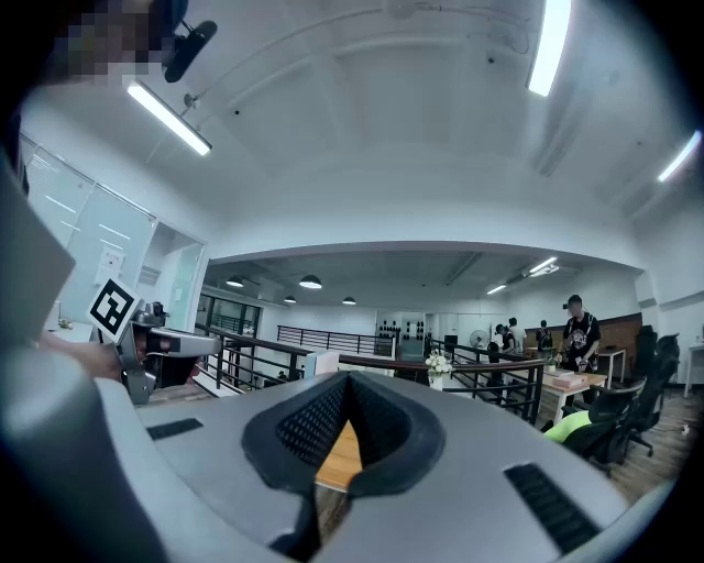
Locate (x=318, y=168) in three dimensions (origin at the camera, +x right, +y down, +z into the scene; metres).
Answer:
(-0.500, -1.818, 2.181)

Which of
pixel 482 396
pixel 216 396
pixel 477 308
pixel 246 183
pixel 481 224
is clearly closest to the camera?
pixel 481 224

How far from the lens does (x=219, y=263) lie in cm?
247.1

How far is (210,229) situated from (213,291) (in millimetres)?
2917

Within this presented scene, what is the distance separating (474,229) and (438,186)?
27.25 inches

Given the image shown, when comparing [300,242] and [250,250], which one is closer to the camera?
[300,242]

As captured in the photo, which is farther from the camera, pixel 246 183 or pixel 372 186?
pixel 246 183

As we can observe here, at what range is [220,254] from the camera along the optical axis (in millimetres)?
2341

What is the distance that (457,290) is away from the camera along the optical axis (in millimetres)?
5470

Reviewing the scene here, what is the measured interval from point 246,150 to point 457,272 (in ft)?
19.323

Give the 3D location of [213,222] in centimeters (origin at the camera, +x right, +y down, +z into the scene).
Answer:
(-238.4, -114.4, 229.1)

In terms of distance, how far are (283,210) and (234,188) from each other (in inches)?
54.94

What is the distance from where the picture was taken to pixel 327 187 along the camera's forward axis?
2.046 metres

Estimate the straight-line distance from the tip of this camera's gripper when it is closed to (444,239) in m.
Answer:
1.726

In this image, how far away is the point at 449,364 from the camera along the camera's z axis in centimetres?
93.4

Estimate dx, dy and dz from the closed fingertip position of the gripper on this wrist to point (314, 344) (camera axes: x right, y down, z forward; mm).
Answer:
(-1612, 2392, 6814)

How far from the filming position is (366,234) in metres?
1.690

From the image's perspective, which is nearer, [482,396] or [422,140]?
[422,140]

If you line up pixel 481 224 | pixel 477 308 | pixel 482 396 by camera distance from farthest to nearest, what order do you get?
pixel 477 308
pixel 482 396
pixel 481 224

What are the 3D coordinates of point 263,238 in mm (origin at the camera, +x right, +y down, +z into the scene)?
(-1230, -706, 2117)

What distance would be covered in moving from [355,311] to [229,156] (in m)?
6.217

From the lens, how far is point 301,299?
23.485ft

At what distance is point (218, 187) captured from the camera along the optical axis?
2.195m

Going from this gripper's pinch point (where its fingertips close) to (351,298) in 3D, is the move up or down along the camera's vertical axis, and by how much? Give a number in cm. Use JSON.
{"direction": "down", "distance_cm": 33.2}

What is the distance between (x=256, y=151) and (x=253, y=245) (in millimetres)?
1478

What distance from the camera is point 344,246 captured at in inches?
71.00

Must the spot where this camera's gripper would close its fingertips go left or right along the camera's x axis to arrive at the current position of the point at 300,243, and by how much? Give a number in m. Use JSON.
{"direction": "left", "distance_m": 0.593}
